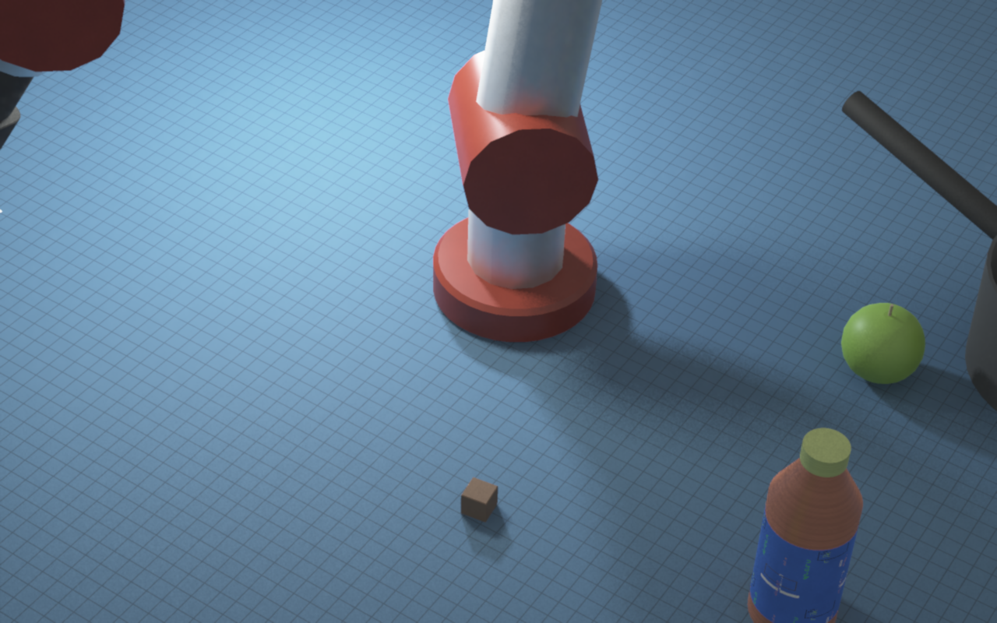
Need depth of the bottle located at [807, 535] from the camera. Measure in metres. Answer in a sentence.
Its depth is about 1.18m.
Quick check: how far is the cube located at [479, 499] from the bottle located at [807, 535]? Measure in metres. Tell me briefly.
Close to 0.25m.
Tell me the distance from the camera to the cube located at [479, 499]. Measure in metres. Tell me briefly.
Looks like 1.32m.
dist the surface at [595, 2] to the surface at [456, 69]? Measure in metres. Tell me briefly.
Around 0.44m.
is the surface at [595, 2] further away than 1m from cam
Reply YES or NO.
YES
